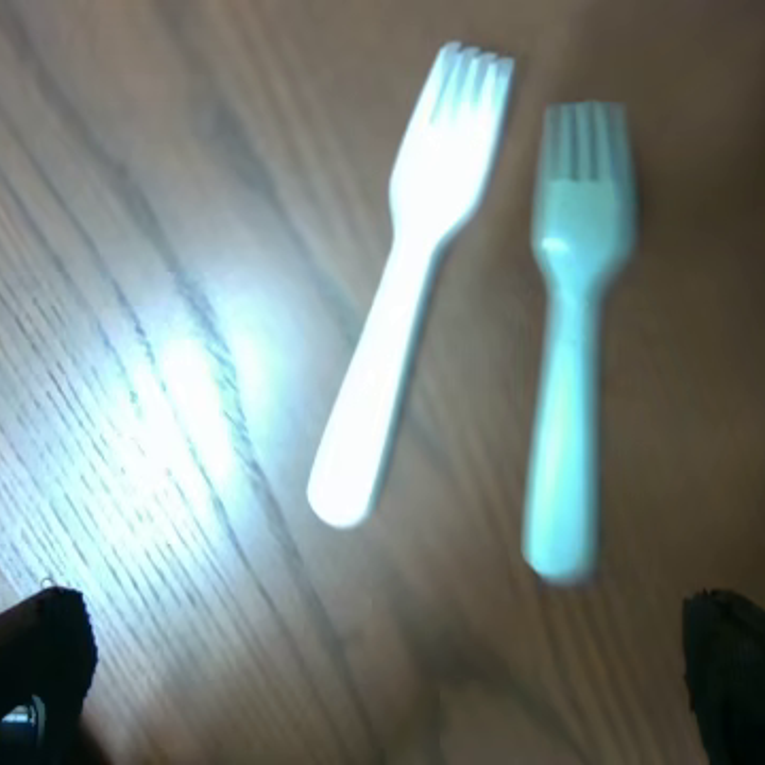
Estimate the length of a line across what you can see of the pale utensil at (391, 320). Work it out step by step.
Real span ≈ 16.4 cm
Endpoints: (325, 520), (481, 52)
Span in the image = sqrt((481 - 325)^2 + (520 - 52)^2) = 493 px
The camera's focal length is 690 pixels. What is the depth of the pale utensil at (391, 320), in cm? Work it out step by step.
Distance = focal length * real span / span in the image = 690 * 16.4 / 493 = 23.0 cm
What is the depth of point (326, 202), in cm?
22.5
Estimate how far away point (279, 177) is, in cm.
22.4
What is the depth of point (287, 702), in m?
0.279
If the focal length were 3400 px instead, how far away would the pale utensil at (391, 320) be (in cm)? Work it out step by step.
Distance = focal length * real span / span in the image = 3400 * 16.4 / 493 = 113.1 cm
